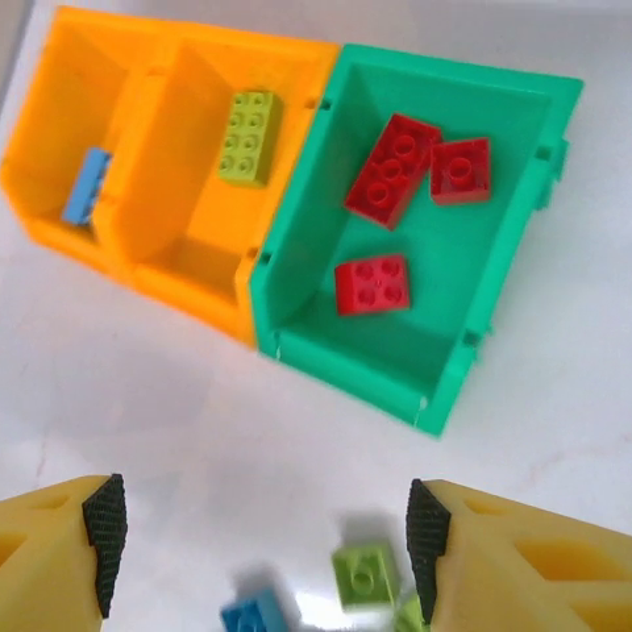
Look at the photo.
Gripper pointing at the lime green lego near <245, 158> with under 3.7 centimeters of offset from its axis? Yep
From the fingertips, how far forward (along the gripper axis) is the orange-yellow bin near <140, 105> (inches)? 12 inches
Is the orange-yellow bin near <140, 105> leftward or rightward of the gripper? Left
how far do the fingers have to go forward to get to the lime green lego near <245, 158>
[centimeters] 30 centimeters
